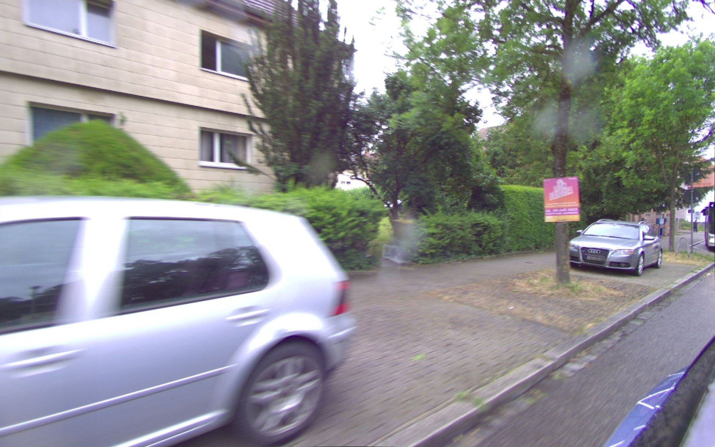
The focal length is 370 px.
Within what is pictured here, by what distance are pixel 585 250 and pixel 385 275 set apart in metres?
6.04

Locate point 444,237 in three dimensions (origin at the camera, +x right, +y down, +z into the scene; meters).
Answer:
(2.54, 0.48, 10.17)

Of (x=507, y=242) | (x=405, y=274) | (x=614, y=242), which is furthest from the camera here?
(x=507, y=242)

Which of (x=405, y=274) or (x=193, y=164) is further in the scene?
(x=193, y=164)

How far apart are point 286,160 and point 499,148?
19.0 metres

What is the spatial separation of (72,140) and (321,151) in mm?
5065

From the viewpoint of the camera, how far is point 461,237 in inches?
426

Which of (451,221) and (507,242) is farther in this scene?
(507,242)

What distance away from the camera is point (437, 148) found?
9.96 metres

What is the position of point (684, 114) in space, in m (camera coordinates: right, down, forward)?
(12.37, -3.77, 13.78)

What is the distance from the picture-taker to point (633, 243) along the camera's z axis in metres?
9.69

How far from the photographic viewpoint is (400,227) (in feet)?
34.6

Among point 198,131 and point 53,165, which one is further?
point 198,131

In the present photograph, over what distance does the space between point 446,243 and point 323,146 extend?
432 cm

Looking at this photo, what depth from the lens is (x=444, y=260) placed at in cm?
1011

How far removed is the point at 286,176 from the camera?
8.74 m

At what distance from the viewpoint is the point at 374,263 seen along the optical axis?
8.72 m

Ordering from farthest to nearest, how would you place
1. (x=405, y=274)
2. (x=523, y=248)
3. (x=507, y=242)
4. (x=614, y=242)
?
1. (x=523, y=248)
2. (x=507, y=242)
3. (x=614, y=242)
4. (x=405, y=274)

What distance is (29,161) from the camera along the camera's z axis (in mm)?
5528

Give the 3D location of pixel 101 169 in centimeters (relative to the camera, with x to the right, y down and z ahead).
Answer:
(-388, -74, 572)

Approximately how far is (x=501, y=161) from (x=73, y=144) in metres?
23.7

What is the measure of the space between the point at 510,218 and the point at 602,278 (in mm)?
3952

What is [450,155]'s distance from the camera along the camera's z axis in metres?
10.1
